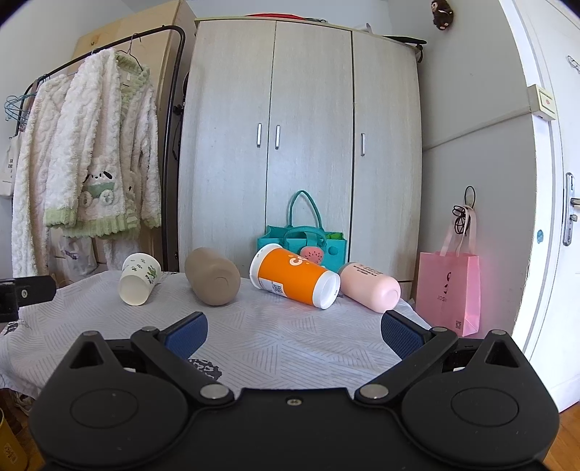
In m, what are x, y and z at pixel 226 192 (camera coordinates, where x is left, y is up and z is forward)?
(0.257, 0.235, 1.009)

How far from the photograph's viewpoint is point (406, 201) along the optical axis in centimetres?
112.4

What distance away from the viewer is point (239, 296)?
0.442 meters

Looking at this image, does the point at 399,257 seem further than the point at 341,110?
Yes

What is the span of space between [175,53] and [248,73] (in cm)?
50.0

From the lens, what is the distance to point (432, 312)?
0.904 metres

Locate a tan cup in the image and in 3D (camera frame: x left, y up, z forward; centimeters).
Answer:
[212,276], at (11.4, -3.4, 37.6)

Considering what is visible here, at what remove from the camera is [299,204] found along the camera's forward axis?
104.7cm

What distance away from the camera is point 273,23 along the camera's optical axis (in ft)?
2.889

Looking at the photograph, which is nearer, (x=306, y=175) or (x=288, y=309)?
(x=288, y=309)

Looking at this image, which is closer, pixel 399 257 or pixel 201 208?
pixel 201 208

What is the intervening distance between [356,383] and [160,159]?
1.048 m

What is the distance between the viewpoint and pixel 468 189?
812mm

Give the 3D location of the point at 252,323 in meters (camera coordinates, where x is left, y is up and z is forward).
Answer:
(0.052, -0.094, 0.346)

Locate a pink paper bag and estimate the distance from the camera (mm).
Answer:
(450,290), 804 mm

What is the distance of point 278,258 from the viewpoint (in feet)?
1.449

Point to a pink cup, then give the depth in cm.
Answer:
(370, 286), 39.9 cm

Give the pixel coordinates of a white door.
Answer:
[557,266]

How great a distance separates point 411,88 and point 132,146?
1.236m

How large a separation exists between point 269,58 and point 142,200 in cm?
78.8

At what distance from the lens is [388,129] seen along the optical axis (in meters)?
1.050
